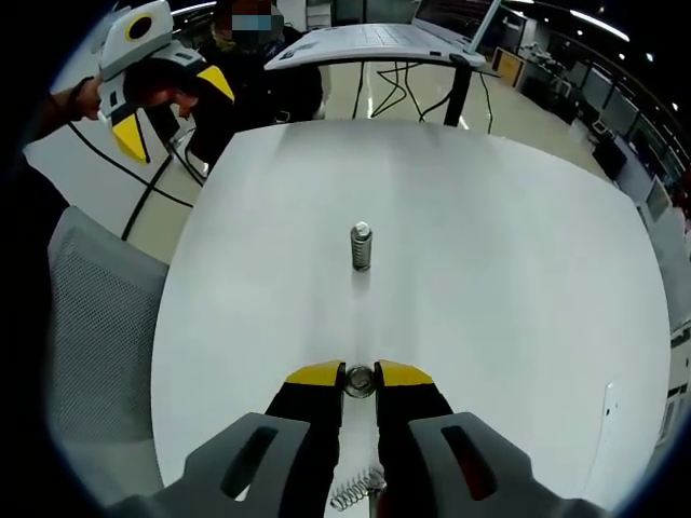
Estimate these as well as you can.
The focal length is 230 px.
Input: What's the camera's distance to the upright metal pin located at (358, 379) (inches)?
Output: 4.4 in
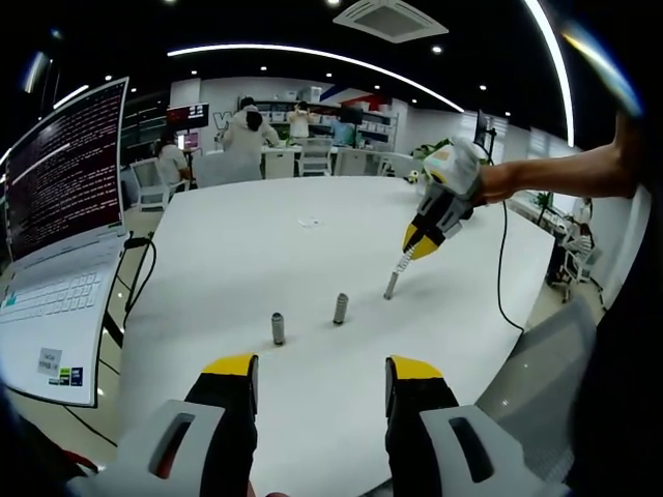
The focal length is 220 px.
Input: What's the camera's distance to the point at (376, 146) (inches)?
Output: 237.8 in
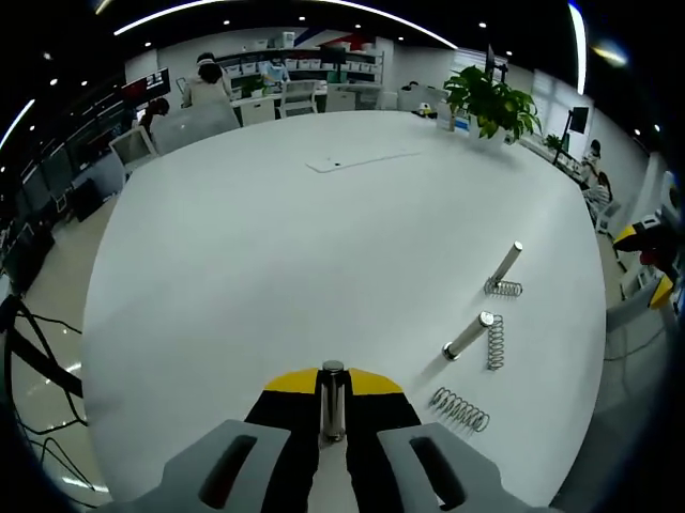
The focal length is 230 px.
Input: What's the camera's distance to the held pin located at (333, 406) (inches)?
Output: 4.4 in
